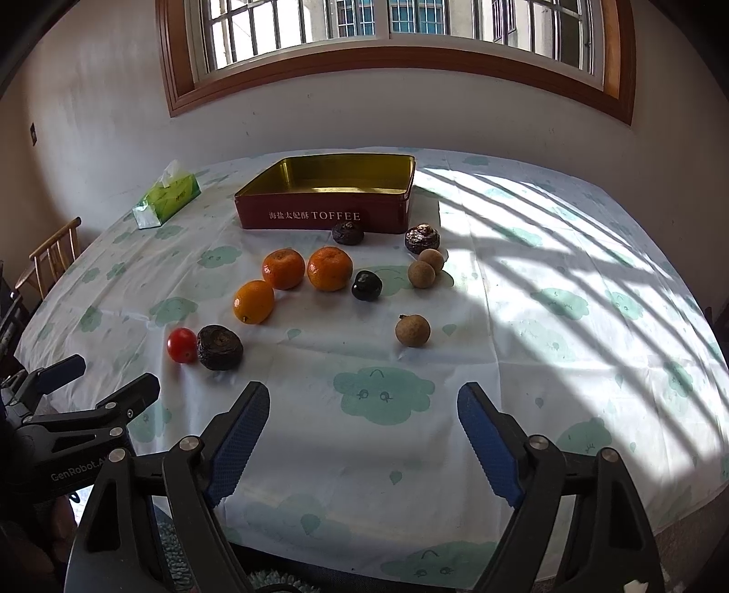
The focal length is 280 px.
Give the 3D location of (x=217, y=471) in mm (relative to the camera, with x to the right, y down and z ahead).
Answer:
(-41, 46, 63)

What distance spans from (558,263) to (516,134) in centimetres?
55.7

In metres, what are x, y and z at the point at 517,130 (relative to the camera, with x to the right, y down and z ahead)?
(0.427, -0.491, 0.569)

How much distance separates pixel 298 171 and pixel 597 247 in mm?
509

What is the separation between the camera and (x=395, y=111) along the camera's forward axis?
2.039 ft

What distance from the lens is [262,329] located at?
23.1cm

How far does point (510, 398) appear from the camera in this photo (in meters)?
0.172

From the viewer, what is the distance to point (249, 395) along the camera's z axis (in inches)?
3.92

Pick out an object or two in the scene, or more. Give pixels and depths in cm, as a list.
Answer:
- counter [569,319]: 21.6 cm
- toffee tin [319,215]: 32.3 cm

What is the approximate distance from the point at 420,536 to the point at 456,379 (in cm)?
11.1

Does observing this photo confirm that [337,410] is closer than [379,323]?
Yes

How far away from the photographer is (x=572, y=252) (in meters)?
0.289

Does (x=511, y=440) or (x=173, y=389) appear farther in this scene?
(x=173, y=389)

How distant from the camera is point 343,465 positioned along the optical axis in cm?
15.2

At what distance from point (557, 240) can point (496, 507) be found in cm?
33.8

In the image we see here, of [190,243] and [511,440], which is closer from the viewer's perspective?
[511,440]

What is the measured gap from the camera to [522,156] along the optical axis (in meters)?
0.616

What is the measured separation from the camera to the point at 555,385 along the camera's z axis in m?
0.173
